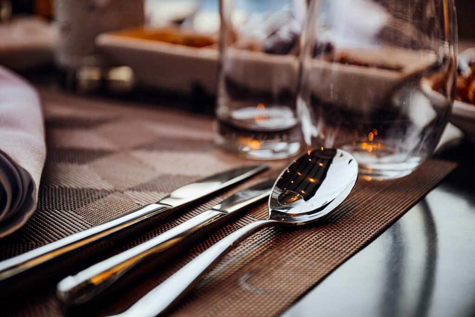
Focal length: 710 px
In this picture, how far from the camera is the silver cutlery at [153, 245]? 37.1 cm
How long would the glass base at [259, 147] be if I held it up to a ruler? 6.4 cm
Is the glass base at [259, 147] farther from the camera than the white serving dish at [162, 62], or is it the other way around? the white serving dish
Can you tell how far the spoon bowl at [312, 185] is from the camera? 43.5 cm
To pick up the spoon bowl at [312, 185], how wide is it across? 3.9 cm
